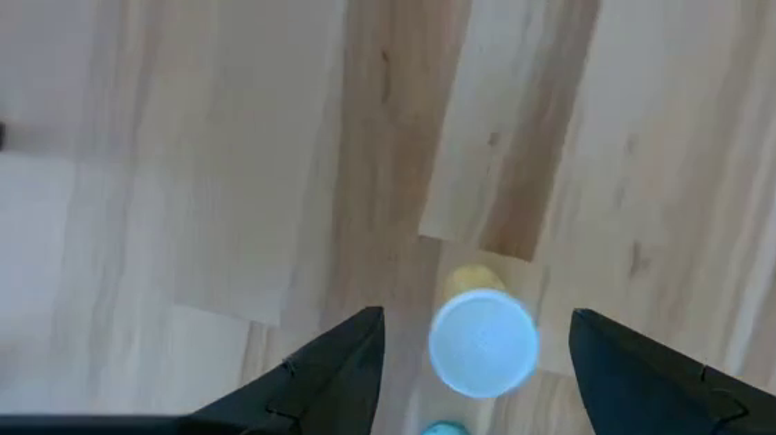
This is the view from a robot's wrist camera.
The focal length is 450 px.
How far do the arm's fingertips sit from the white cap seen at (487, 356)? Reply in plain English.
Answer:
The white cap seen at (487, 356) lies roughly 0.007 m from the fingertips.
